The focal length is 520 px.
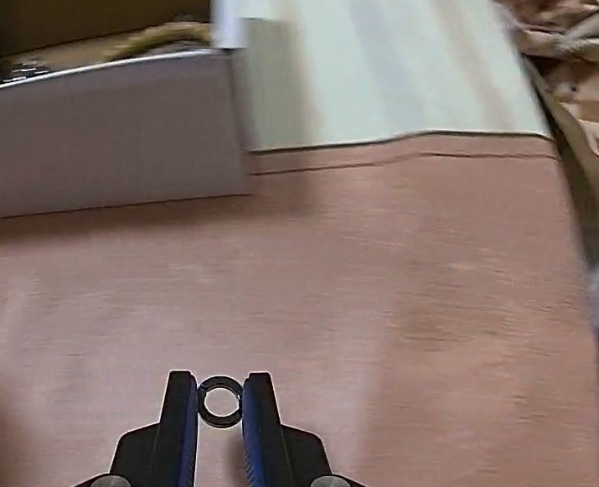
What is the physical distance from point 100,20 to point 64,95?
0.128 meters

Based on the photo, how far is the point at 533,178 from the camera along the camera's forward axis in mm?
202

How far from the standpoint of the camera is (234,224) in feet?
0.626

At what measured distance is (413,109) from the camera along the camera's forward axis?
21.9 centimetres

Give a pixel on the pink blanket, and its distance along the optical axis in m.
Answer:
(307, 273), 0.181 m

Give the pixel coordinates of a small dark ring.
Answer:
[220,401]

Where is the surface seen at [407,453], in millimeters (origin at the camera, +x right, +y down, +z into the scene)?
(35, 64, 150)

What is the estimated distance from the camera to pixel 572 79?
0.607 meters

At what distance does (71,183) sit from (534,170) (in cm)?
18.8

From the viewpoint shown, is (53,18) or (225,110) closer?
(225,110)

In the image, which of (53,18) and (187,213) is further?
(53,18)

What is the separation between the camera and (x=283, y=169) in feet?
0.666

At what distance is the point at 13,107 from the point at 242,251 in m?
0.094

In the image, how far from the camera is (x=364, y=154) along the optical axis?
20.6 centimetres

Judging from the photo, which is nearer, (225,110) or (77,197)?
(225,110)

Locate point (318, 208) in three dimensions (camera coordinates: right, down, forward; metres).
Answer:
(0.007, -0.013, 0.194)

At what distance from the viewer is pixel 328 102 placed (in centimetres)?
22.1

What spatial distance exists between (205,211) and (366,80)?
0.098 m

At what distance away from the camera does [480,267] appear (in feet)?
0.596
